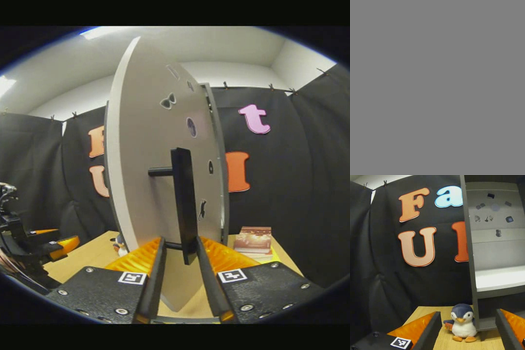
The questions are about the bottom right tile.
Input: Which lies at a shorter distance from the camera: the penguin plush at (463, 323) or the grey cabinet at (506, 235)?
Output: The nearer one is the penguin plush.
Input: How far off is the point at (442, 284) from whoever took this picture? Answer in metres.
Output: 0.900 metres or so.
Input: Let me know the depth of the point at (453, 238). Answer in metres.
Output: 0.824 metres or so.
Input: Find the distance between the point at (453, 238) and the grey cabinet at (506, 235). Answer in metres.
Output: It comes to 0.369 metres.
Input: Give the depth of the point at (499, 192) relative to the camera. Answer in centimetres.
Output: Depth: 54.0 centimetres.
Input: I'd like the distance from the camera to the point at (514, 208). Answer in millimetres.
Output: It's 535 millimetres away.
